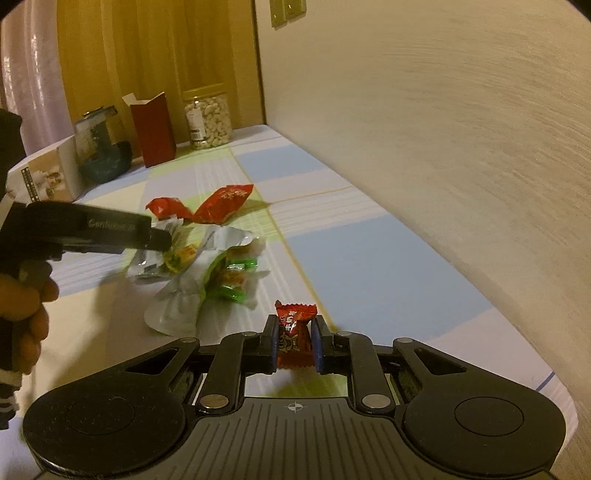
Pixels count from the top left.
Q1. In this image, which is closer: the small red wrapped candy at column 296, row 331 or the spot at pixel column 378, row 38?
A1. The small red wrapped candy at column 296, row 331

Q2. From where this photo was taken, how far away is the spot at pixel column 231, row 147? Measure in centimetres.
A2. 53.1 centimetres

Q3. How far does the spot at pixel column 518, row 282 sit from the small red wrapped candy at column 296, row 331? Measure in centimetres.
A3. 16.3 centimetres

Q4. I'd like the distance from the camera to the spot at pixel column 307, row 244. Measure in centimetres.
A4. 25.4 centimetres

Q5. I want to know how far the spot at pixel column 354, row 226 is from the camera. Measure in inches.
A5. 10.7 inches

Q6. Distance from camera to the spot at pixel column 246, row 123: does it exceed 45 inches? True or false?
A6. False

